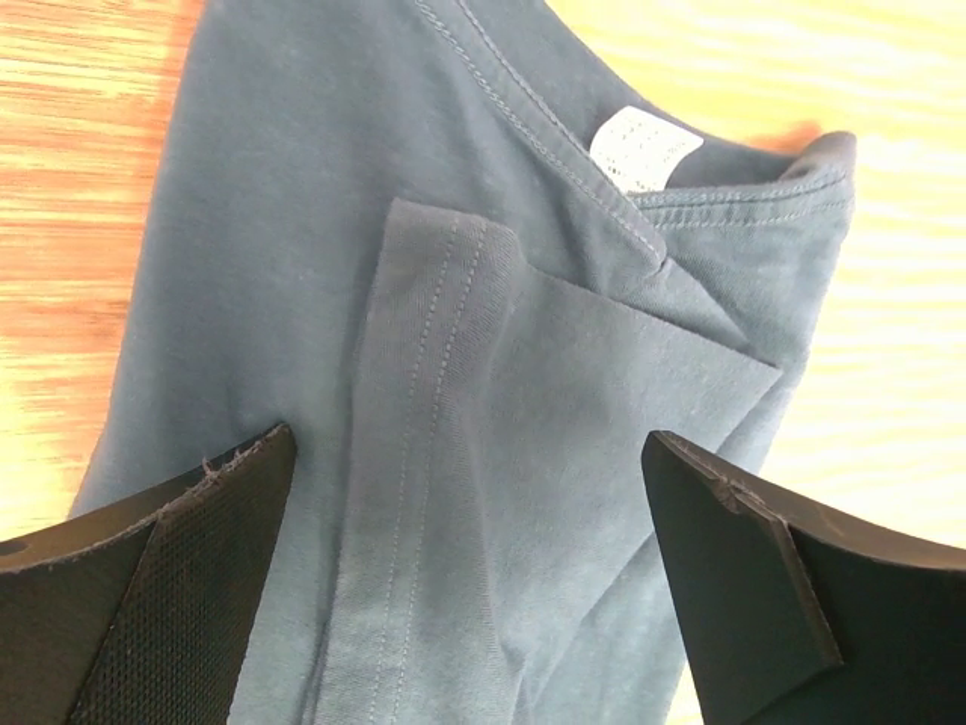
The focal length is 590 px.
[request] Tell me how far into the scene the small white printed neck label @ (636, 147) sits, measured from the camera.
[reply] Depth: 16.1 cm.
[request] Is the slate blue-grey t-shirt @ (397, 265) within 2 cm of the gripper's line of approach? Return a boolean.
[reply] false
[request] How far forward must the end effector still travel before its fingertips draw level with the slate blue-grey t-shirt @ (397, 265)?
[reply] Around 2.9 cm forward.
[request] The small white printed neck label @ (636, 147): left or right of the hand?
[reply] Hmm, right.
